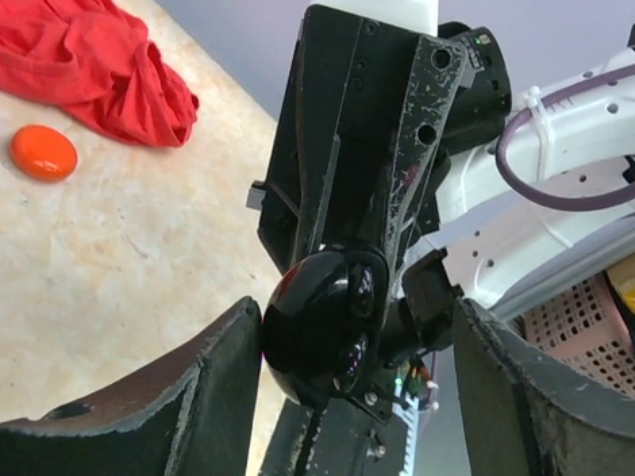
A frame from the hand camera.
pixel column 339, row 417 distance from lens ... 51.7 centimetres.
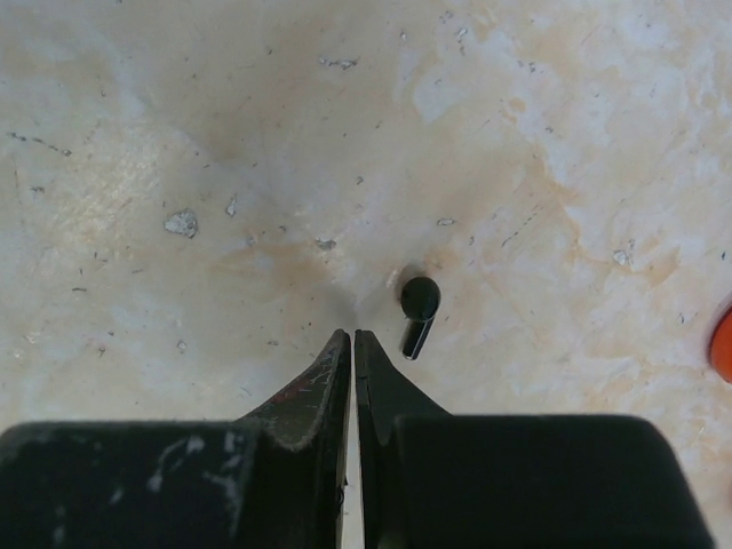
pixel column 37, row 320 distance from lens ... 12.5 centimetres.
